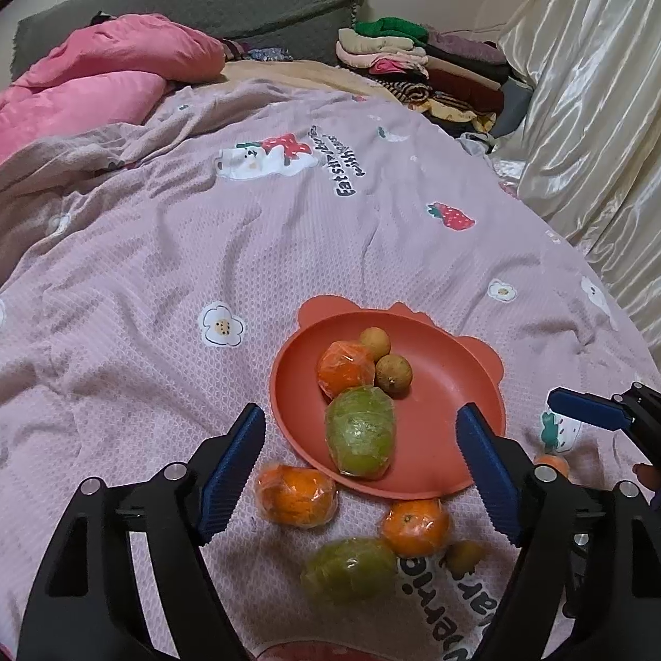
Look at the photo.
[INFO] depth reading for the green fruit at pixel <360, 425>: 15.9 centimeters
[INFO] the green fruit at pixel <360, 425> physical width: 3.6 centimeters
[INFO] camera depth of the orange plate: 23.1 centimeters
